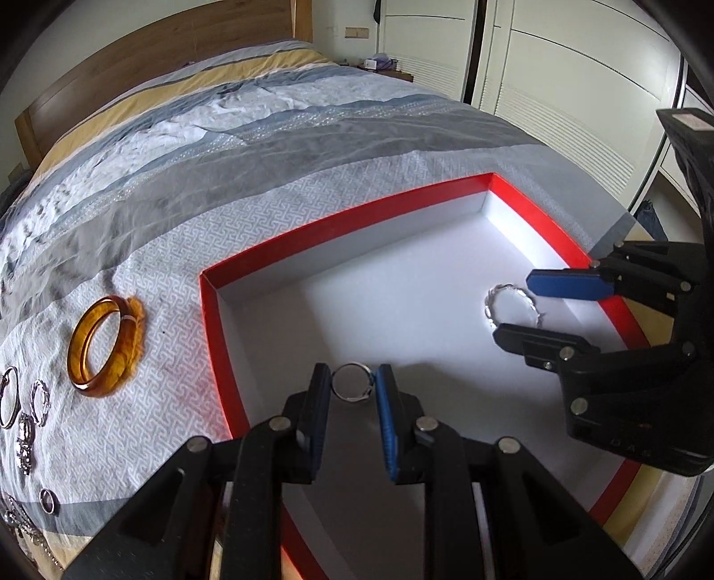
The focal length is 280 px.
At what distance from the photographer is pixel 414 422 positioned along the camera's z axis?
0.255 feet

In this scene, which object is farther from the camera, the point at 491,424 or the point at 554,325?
the point at 554,325

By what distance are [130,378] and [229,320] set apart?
0.251 ft

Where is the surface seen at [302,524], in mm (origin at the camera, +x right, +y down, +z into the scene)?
(-21, 93, 84)

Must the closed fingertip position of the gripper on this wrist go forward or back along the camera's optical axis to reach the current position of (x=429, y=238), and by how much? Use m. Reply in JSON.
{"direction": "forward", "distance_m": 0.041}

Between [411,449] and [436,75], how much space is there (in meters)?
1.66

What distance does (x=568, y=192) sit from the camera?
23.7 centimetres

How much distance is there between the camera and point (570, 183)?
0.26 meters

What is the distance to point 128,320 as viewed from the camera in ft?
0.43

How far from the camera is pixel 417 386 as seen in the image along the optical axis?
0.400 feet

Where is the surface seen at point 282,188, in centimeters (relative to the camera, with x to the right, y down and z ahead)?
(-5.7, -9.0, 20.3)

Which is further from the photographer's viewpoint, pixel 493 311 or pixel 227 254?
pixel 227 254

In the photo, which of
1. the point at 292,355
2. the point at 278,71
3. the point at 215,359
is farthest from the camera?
the point at 278,71

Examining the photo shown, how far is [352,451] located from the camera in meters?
0.10

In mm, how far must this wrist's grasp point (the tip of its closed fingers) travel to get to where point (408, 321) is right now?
39

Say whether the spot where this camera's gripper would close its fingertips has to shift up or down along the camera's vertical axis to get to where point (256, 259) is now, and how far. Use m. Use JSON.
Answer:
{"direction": "up", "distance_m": 0.055}

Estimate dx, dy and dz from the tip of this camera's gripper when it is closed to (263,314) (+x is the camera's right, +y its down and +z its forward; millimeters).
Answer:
(-48, -27, 10)

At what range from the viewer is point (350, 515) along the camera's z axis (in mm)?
88

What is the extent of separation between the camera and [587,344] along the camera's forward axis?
3.38 inches

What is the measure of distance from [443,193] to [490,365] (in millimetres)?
108

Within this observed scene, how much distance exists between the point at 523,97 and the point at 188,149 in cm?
123.2

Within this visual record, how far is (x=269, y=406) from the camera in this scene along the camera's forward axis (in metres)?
0.12

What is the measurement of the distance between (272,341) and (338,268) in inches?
2.20

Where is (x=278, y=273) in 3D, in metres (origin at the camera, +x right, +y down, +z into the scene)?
(-0.040, -0.015, 0.142)

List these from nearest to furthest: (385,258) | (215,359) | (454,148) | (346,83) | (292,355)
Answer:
(215,359) < (292,355) < (385,258) < (454,148) < (346,83)

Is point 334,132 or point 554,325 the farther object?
point 334,132
